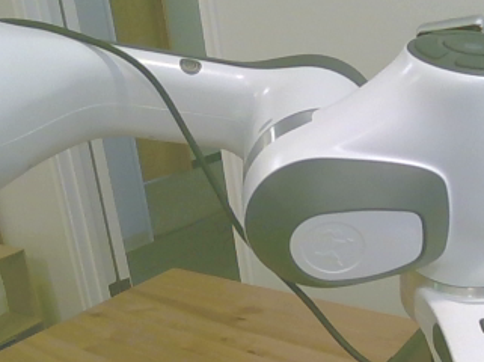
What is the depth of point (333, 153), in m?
0.304
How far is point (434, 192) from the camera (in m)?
0.300
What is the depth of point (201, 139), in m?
0.419
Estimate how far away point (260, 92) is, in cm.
39.8
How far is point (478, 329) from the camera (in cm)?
33.8
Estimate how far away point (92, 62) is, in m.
0.364
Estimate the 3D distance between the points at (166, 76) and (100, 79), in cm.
4.3
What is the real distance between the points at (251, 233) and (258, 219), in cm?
1.2
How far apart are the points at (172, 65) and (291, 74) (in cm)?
7.9
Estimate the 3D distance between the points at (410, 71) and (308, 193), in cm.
8.0
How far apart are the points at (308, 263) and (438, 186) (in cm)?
7.8
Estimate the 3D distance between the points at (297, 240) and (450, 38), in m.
0.134
